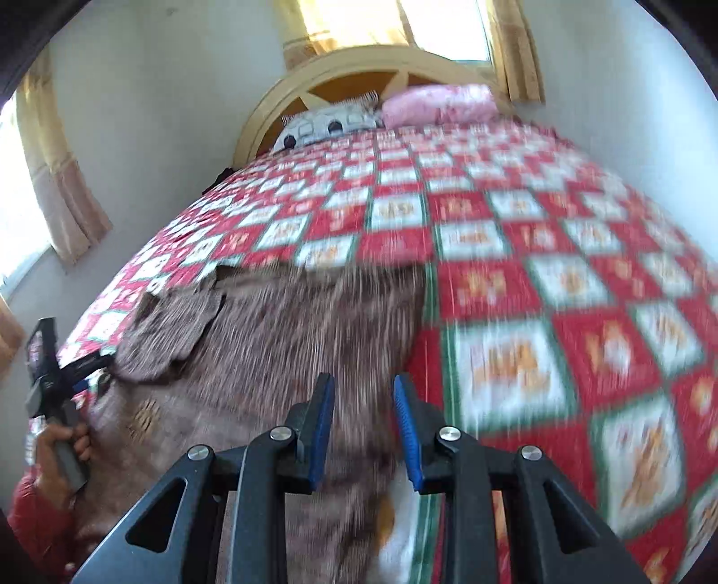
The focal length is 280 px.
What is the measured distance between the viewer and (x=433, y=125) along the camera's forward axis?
39.76 inches

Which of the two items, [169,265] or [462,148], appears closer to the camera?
[169,265]

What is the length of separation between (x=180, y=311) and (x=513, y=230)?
1.527 feet

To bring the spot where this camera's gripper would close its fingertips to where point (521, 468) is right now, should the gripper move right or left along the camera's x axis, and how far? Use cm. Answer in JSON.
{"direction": "right", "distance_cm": 4.2}

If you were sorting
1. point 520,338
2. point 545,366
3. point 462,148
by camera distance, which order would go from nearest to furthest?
point 545,366, point 520,338, point 462,148

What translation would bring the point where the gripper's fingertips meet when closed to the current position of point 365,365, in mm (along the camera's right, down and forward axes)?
(1, 3, 60)

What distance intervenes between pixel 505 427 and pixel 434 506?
0.063 m

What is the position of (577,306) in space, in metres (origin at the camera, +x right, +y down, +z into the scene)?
(0.194, -0.002, 0.193)

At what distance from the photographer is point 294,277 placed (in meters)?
0.306

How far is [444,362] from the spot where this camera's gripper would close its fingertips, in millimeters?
81

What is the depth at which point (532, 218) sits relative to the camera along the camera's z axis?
1.064ft

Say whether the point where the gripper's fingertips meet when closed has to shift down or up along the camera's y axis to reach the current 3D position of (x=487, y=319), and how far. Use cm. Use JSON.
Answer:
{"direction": "up", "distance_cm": 2.8}

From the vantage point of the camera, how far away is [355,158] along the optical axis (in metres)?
0.736

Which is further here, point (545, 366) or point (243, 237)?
point (243, 237)

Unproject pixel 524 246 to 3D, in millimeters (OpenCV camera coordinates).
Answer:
(191, -74, 279)

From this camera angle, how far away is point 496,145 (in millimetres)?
643

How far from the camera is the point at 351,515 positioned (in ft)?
0.383

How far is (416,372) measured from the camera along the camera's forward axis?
0.186 metres

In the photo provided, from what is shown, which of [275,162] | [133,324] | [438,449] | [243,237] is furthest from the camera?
[275,162]

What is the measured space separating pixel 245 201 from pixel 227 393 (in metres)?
0.672

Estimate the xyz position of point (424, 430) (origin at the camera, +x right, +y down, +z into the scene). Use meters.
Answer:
(0.019, 0.037, 0.078)

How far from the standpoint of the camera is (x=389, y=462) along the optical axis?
0.137 meters

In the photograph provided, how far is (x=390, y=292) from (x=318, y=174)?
1.945 feet

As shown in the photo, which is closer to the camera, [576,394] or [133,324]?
[576,394]

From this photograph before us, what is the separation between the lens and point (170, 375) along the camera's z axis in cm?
23.5

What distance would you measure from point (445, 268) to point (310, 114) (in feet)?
4.799

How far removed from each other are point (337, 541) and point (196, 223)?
838 mm
